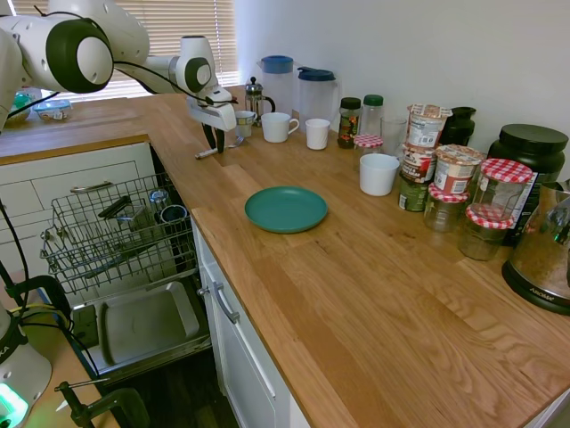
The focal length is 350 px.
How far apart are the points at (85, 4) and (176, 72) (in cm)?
31.2
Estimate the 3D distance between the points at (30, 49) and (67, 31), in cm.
6.3
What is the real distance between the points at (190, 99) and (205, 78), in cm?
17.9
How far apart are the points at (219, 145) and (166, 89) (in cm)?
24.8
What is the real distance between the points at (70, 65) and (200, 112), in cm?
58.3
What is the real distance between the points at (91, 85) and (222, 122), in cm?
49.9
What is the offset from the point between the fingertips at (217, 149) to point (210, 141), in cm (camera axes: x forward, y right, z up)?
-0.6, -2.3, 2.6
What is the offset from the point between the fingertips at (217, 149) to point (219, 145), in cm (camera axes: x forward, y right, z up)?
-3.9, 1.3, 0.4
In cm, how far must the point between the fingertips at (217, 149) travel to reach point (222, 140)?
5.9
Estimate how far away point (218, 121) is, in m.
1.034
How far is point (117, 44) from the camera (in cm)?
63.5
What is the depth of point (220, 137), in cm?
109.3
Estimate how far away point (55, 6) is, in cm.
57.4
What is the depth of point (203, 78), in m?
0.919
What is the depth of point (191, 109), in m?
1.108
